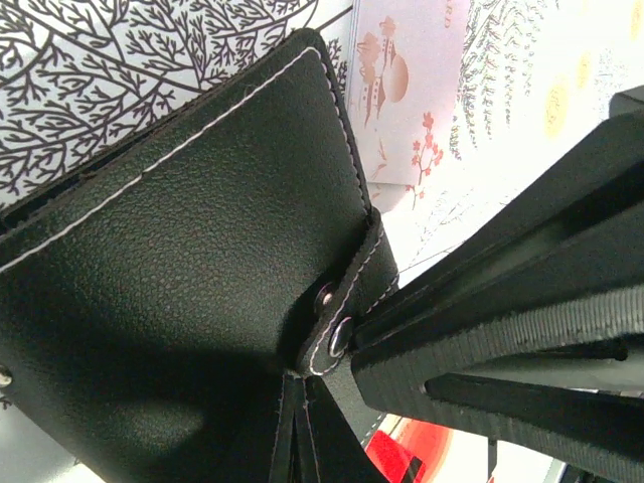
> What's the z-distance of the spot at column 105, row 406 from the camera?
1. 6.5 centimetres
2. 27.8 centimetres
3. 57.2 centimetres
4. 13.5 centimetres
1
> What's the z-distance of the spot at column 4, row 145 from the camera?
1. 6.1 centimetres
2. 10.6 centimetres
1
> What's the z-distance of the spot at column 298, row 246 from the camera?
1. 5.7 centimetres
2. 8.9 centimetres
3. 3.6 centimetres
2
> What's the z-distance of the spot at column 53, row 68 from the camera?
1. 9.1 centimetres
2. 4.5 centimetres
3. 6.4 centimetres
3
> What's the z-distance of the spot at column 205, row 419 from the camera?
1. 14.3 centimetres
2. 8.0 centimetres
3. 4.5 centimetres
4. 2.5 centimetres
2
